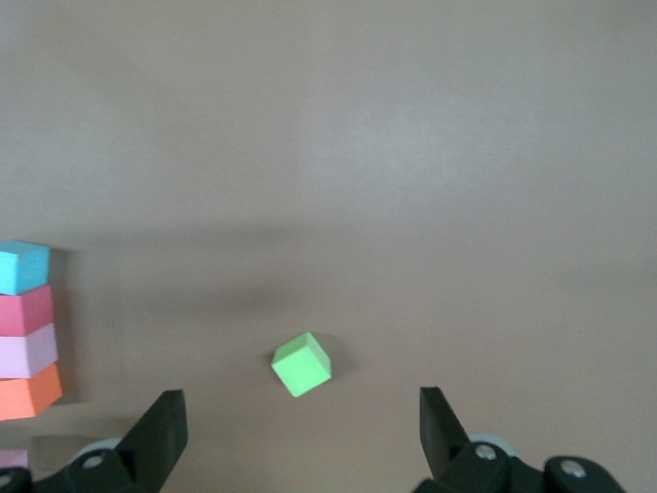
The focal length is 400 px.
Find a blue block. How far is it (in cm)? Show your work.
Position in the image: (24, 261)
Opposite edges: (24, 242), (24, 291)
Size in pixels = 291 - 242 = 49 px
True size ~ 7.2 cm
Depth = focal length * true size / size in pixels = 400 * 7.2 / 49 = 58.8 cm
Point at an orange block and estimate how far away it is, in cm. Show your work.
Position in the image: (26, 397)
Opposite edges: (24, 379), (34, 415)
Size in pixels = sqrt((34 - 24)**2 + (415 - 379)**2) = 37 px
True size ~ 5.5 cm
Depth = focal length * true size / size in pixels = 400 * 5.5 / 37 = 59.5 cm
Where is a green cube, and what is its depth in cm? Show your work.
Position in the image: (302, 365)
Opposite edges: (279, 377), (324, 351)
Size in pixels = sqrt((324 - 279)**2 + (377 - 351)**2) = 52 px
True size ~ 7.5 cm
Depth = focal length * true size / size in pixels = 400 * 7.5 / 52 = 57.7 cm
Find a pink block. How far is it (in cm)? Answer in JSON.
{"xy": [28, 354], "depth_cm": 55.6}
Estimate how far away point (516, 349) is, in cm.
61.6
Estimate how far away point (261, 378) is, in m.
0.624
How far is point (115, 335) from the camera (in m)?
0.613
